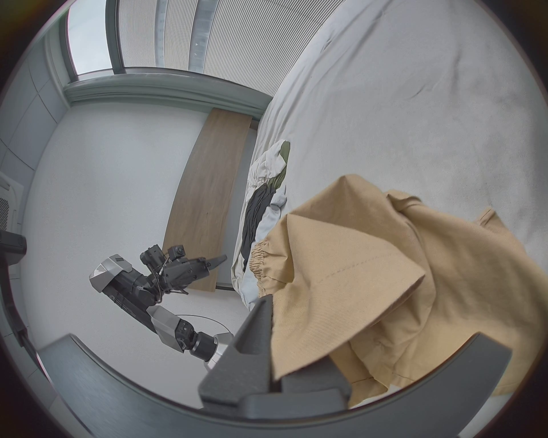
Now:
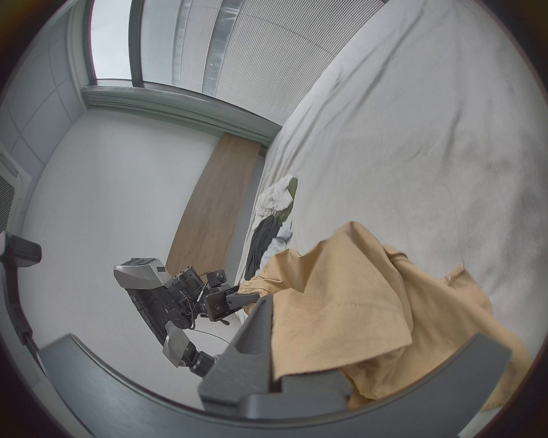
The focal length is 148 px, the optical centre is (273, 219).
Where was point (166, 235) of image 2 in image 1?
[160, 218]
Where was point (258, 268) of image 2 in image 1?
[253, 240]
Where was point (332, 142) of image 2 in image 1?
[325, 97]
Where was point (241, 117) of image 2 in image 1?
[229, 89]
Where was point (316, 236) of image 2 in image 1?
[308, 197]
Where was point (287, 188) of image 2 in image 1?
[279, 153]
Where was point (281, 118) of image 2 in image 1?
[272, 88]
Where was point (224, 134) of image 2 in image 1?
[213, 109]
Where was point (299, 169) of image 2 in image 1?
[291, 132]
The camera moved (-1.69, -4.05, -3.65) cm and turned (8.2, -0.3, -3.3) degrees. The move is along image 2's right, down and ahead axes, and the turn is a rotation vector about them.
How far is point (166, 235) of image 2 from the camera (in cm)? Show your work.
Match in image 1: (160, 218)
Lens distortion: too large to triangulate
Depth ≈ 91.1 cm
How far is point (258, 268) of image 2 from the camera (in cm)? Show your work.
Match in image 1: (253, 240)
Lens distortion: small
Without the rotation = (253, 240) rotated by (-8.2, 0.3, 3.3) degrees = (251, 261)
Parallax in x = 251 - 258 = -7 px, too small to triangulate
Depth ≈ 56.8 cm
